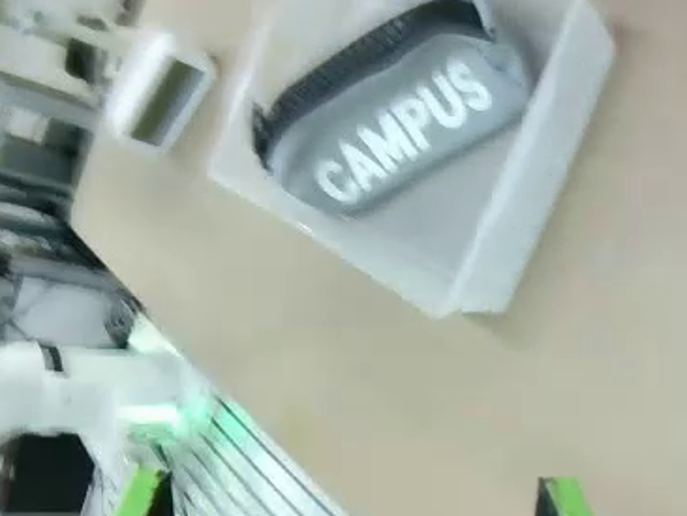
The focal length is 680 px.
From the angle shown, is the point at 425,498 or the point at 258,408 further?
the point at 258,408

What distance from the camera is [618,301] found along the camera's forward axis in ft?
1.253

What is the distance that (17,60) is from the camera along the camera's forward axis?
3583 millimetres

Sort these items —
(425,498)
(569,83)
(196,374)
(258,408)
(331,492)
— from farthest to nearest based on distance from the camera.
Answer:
(196,374) > (258,408) > (331,492) > (425,498) > (569,83)

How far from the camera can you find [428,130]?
412mm

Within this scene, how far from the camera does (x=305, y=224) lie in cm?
49.8

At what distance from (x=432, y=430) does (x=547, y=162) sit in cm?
19.8

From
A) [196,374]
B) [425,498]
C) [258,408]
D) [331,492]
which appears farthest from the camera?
[196,374]

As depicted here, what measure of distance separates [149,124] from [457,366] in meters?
0.471

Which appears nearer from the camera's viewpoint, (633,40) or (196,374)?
(633,40)

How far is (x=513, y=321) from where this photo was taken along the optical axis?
0.430 m

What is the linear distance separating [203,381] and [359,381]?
1.404 ft

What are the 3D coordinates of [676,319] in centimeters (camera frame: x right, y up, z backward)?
(19.0, -3.4, -35.4)

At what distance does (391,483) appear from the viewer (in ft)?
1.564

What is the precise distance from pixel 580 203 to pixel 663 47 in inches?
4.51

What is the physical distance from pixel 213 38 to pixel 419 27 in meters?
0.435

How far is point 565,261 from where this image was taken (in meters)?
0.411

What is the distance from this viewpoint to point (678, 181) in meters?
0.366

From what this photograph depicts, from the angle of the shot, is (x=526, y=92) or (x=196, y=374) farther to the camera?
(x=196, y=374)

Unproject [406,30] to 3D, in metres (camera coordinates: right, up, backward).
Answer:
(0.039, 0.137, -0.395)

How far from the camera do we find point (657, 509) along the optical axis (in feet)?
1.111

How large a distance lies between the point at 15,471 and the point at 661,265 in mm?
2285

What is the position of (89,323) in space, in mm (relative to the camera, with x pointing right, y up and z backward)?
(-983, -251, -2496)
